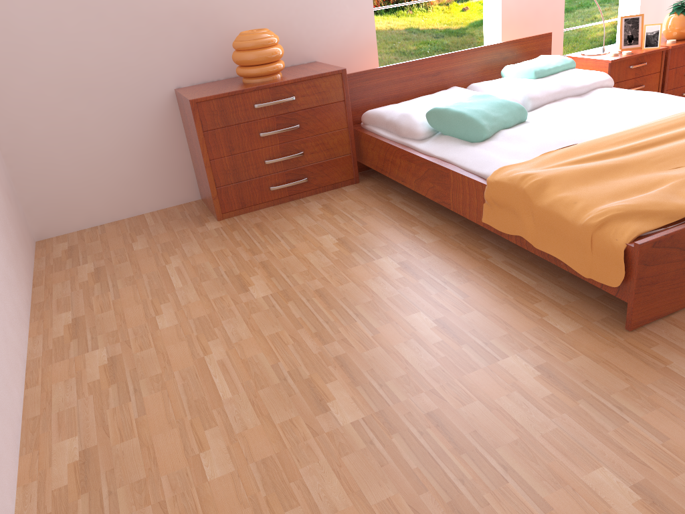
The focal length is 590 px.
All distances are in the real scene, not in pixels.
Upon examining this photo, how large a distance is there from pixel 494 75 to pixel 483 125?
45.2 inches

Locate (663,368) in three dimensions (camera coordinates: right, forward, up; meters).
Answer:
(0.89, 1.64, -0.31)

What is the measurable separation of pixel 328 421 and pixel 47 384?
3.22 ft

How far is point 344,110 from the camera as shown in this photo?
10.2 feet

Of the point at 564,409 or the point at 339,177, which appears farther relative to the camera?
the point at 339,177

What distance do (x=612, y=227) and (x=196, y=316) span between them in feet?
4.77

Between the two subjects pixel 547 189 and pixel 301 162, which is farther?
pixel 301 162

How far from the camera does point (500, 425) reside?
1.52m

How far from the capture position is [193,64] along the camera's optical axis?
10.2 feet

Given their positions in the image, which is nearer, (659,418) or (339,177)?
(659,418)

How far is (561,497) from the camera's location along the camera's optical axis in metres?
1.30

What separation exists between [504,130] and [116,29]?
6.35 feet

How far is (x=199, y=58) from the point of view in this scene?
311 centimetres

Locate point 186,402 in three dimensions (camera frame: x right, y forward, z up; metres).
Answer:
(-0.46, 1.76, -0.43)

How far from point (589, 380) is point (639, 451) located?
0.88ft

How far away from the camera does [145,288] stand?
8.10 ft

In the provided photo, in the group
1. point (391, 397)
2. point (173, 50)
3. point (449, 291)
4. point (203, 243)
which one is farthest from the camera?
point (173, 50)

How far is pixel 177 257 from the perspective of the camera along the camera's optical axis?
8.89 ft

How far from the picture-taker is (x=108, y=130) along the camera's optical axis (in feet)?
10.0

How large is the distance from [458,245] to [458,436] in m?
1.09

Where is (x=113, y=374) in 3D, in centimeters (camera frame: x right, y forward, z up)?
(-75, 194, -38)

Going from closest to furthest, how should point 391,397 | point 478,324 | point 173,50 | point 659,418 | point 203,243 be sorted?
point 659,418
point 391,397
point 478,324
point 203,243
point 173,50

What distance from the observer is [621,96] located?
3068 millimetres
